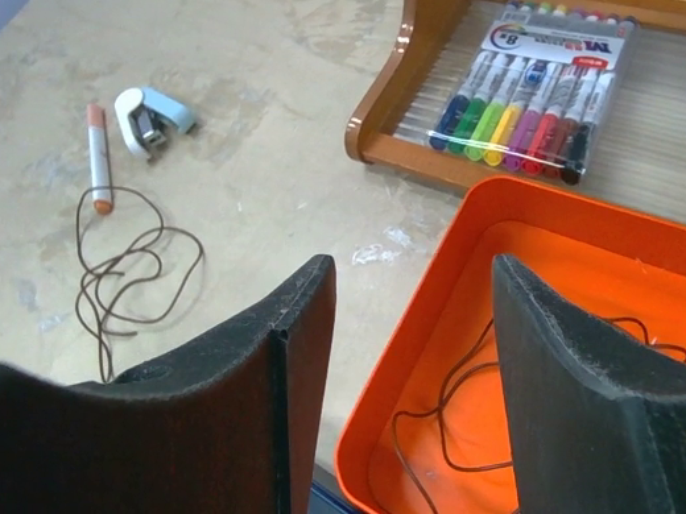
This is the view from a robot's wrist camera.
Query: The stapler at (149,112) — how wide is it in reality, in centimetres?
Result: 5 centimetres
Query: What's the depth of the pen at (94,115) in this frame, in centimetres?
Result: 51 centimetres
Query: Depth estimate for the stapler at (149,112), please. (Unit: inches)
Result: 19 inches
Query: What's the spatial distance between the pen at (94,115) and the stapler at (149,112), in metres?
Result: 0.07 metres
